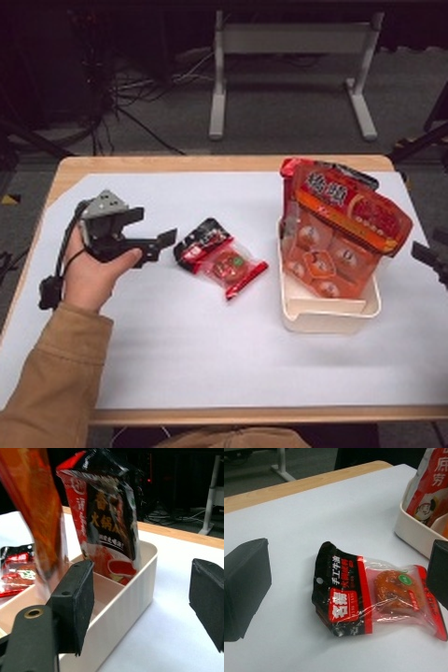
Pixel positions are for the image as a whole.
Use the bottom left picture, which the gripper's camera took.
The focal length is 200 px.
In the comparison between the bin wall @ column 132, row 583 and the spot at pixel column 218, row 524, the closer to the camera is the bin wall @ column 132, row 583.
In the comparison between the spot at pixel column 127, row 566 and the spot at pixel column 30, row 610, the closer to the camera is the spot at pixel column 30, row 610.
In the comparison between the spot at pixel column 183, row 618 and the spot at pixel column 125, row 616, the closer to the camera is the spot at pixel column 125, row 616.
The bin wall @ column 132, row 583 and the spot at pixel column 218, row 524 are 75.0 inches apart.
The range from the camera to the spot at pixel column 89, row 552 is 11.9 inches.
